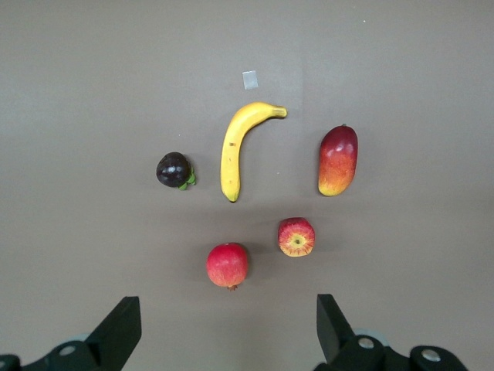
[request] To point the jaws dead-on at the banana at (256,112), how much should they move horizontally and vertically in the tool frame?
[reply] right by 2.2cm, up by 16.0cm
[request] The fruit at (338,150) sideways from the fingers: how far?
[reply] right by 15.4cm
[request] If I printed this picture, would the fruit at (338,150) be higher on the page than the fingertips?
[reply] yes
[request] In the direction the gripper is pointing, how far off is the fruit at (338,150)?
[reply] approx. 32.9cm
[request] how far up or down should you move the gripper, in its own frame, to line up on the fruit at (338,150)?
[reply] up by 9.6cm
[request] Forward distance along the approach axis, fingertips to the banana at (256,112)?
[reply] approx. 35.6cm
